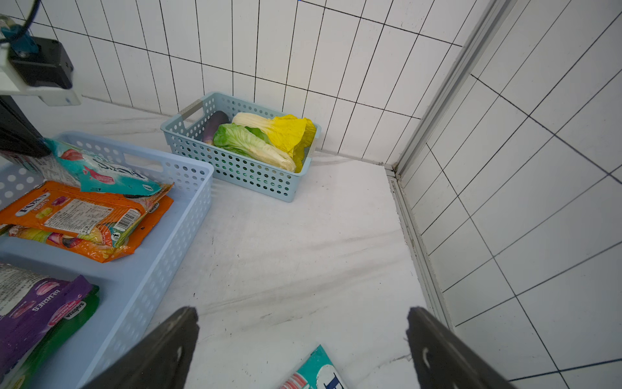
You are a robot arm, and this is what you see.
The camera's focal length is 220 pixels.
Question: how much further does the gripper need to advance to be level with the basket at pixel (245, 172)
Reply in plain English.
Answer: 35 cm in the pointing direction.

Question: How far is the orange-edged bag at pixel (102, 253) laterally from where the fingertips are? Reply in plain English.
Answer: Best guess: 28 cm to the left.

Question: The gripper needs to line up with the basket at pixel (245, 172); what side-to-side move does that take? Reply in plain English.
Answer: It's 12 cm to the left.

Question: Along the line the hand is pointing, how far ahead of the fingertips does the orange-edged bag at pixel (102, 253) lie? Reply in plain English.
Answer: Still 17 cm.

